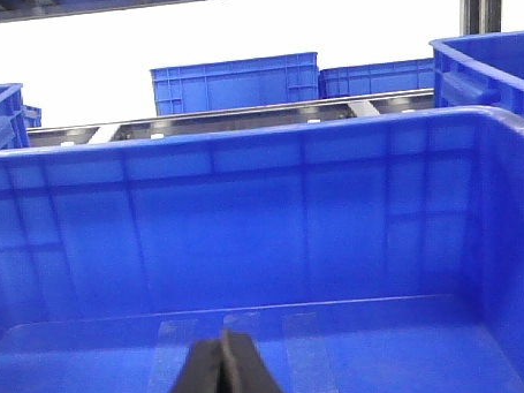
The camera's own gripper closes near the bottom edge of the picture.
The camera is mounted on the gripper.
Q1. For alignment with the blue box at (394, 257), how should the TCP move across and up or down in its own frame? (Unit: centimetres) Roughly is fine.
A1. right 15 cm, then down 12 cm

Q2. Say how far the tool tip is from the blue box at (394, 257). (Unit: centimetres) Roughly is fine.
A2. 38 cm

